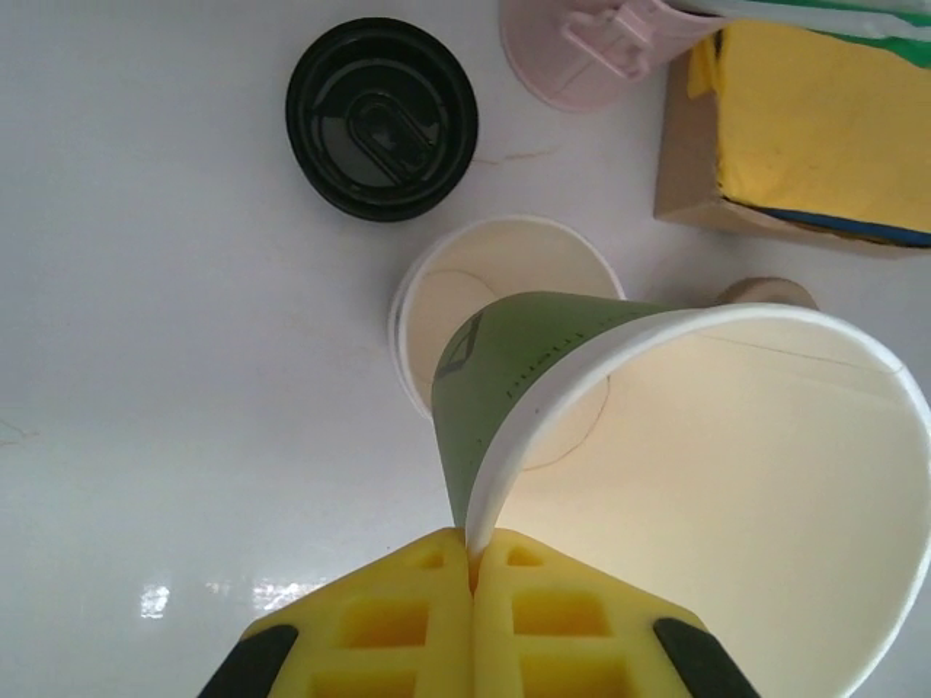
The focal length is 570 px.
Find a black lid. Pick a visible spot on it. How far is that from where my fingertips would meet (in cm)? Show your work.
Where the fingertips would meet: pixel (476, 561), depth ≈ 9.4 cm
Black lid: pixel (383, 112), depth ≈ 28.7 cm
Ahead = object depth − fingertip depth = 28.7 − 9.4 = 19.3 cm
Right of the fingertips ≈ -4.3 cm
Down from the fingertips ≈ -15.4 cm
Straight-line distance = √(ahead² + right² + down²) = √(19.3² + (-4.3)² + (-15.4)²) = 25.1 cm
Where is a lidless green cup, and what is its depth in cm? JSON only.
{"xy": [725, 457], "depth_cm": 14.2}
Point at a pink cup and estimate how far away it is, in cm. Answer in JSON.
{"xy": [573, 51], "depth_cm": 27.5}
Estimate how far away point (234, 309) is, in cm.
29.6
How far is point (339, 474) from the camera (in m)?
0.32
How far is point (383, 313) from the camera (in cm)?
31.7
